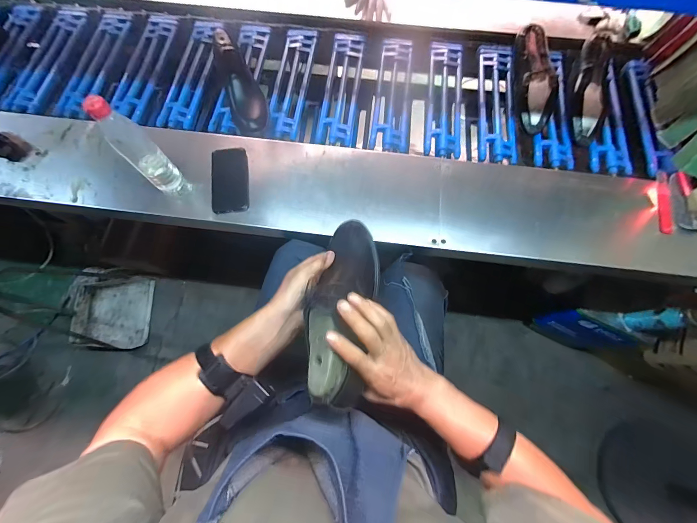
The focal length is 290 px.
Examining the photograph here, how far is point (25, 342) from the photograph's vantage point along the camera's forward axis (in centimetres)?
134.4

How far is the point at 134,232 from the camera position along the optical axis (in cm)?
132.4

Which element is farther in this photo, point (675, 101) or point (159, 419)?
point (675, 101)

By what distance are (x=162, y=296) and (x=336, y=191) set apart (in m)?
1.22

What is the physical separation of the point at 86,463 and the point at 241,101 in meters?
0.78

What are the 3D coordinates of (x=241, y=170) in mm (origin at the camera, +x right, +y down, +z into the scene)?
(-256, -218, 703)

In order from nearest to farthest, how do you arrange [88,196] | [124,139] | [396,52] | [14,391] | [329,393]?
1. [329,393]
2. [124,139]
3. [88,196]
4. [396,52]
5. [14,391]

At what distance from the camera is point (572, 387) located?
1.35 metres

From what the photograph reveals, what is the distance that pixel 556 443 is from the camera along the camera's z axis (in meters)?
1.34

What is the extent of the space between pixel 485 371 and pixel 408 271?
1.03 meters

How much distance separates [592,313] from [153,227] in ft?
5.98

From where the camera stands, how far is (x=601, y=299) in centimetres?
102.2

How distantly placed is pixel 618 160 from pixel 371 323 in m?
0.90

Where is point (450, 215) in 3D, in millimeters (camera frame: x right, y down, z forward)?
(239, -107, 685)

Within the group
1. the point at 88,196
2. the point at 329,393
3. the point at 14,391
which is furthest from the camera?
the point at 14,391

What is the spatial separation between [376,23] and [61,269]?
190.0 cm

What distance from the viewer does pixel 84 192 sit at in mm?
711

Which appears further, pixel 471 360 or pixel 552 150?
pixel 471 360

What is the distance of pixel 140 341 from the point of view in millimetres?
1402

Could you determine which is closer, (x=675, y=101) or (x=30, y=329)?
(x=675, y=101)

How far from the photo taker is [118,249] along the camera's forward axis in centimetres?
134.2

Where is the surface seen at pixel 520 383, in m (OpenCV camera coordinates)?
(0.777, 0.550, 1.324)

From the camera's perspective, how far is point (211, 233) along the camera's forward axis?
136.5 cm
